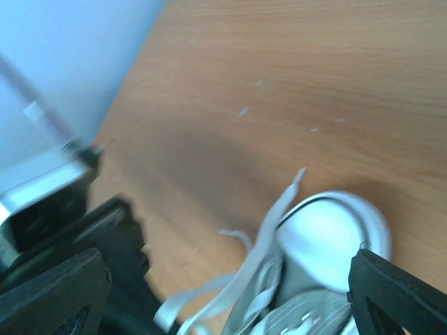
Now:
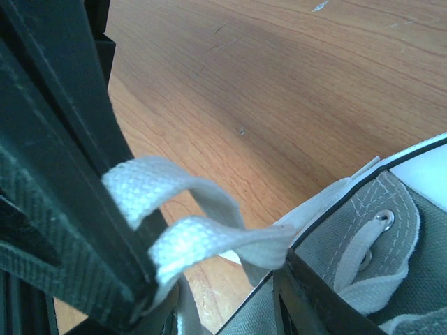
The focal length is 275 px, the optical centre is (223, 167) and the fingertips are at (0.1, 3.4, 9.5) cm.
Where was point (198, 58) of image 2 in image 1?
[180, 160]
